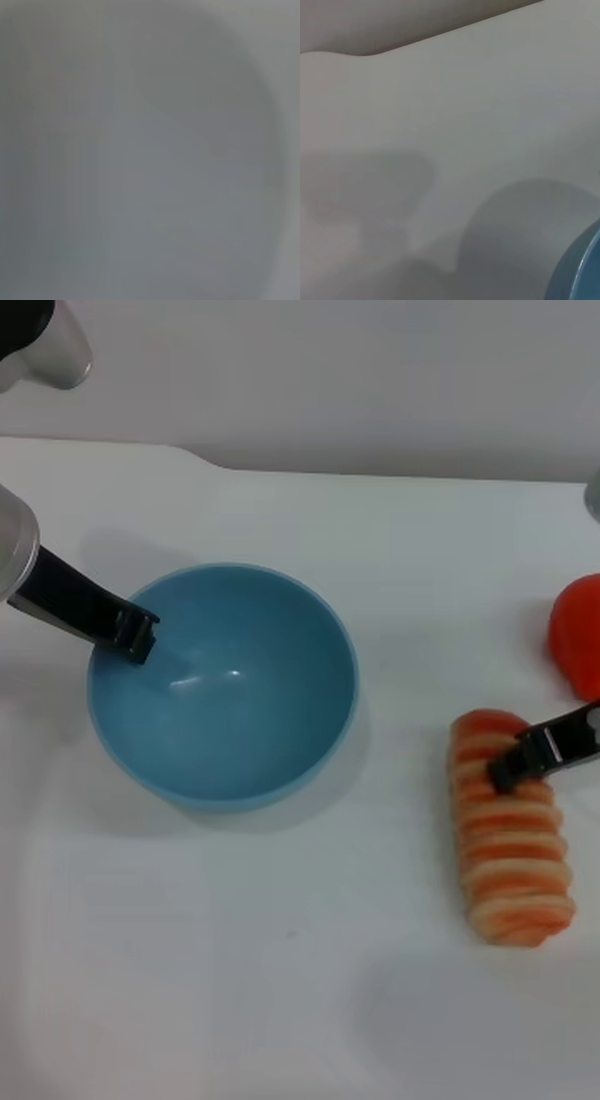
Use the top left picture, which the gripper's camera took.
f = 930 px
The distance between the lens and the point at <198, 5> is 12.0 inches.
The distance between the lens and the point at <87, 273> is 11.7 inches.
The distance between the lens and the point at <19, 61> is 12.7 inches.
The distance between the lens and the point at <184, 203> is 11.2 inches.
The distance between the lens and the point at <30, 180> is 12.0 inches.
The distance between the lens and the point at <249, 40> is 11.6 inches.
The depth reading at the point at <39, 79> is 12.5 inches.
